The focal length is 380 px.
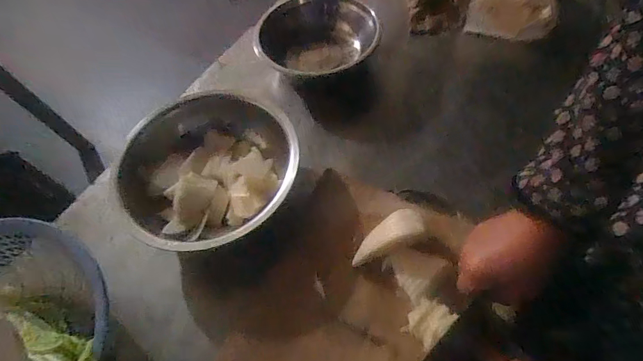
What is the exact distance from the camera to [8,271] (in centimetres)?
49.8

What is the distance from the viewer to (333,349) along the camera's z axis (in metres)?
0.46

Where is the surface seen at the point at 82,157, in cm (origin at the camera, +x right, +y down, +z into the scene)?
(-88.6, -8.7, 142.2)

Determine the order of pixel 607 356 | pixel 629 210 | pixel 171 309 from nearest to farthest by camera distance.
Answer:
1. pixel 629 210
2. pixel 607 356
3. pixel 171 309

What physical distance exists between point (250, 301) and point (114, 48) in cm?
142.4

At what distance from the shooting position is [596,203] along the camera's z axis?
1.059 feet

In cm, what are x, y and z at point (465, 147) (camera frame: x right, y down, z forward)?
(23.0, -5.3, 61.5)

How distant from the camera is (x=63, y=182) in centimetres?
139.4

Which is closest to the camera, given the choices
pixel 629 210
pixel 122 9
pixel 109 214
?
pixel 629 210

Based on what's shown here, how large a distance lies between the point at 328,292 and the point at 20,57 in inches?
59.99

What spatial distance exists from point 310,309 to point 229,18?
1.52 m

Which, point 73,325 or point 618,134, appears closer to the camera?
point 618,134

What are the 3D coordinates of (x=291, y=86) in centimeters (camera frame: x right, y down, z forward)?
(-5.5, -17.1, 70.0)

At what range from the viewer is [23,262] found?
508mm

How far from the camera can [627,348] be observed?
363 millimetres

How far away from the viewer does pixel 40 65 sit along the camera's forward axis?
4.829 ft

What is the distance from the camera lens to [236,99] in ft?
2.02

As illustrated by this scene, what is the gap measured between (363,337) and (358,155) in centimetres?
27.8

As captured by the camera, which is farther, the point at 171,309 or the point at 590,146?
the point at 171,309

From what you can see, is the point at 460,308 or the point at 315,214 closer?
the point at 460,308

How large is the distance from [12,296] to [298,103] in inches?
19.66

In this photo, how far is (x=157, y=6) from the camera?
1489mm

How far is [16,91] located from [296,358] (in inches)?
49.67
